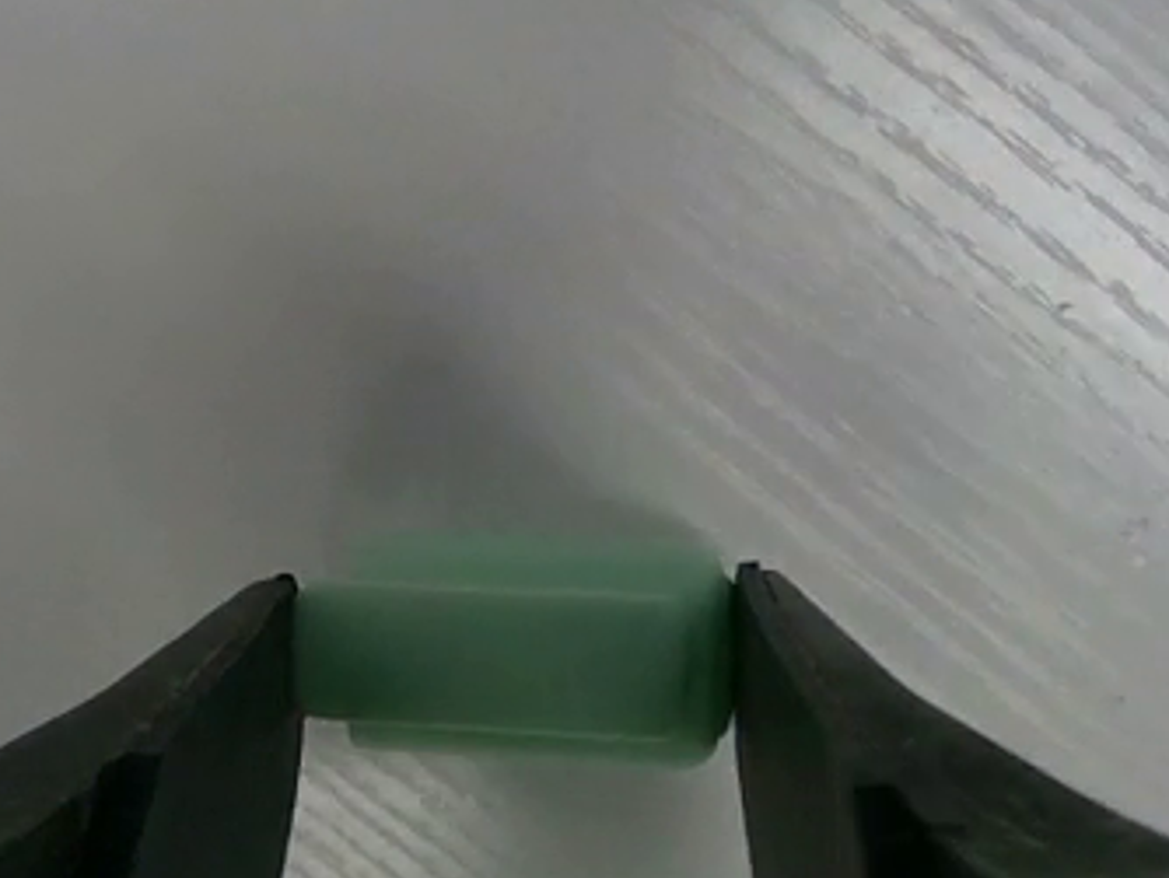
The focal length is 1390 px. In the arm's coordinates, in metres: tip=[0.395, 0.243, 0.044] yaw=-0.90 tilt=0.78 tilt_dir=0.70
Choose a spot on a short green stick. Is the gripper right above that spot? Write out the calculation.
Short green stick: pixel (519, 655)
Going straight down, the gripper lands at: (518, 604)
Offset right in the image ~ 0.002 m
Offset up in the image ~ -0.001 m
Image right, in the arm's axes = (cos(yaw), sin(yaw)) = (cos(-0.90), sin(-0.90)) = (0.622, -0.783)
Image up, in the arm's axes = (-sin(yaw), cos(yaw)) = (0.783, 0.622)
Move = offset right * image right + offset up * image up = 0.002 * (0.622, -0.783) + (-0.001) * (0.783, 0.622) = (0.000, -0.002) m
New position = tip + move = (0.395, 0.243) + (0.000, -0.002) = (0.395, 0.241) m
Distance to move = sqrt(0.000**2 + (-0.002)**2) = 0.002 m
Lined up (within 0.02 m)? 0.002 < 0.02, so yes
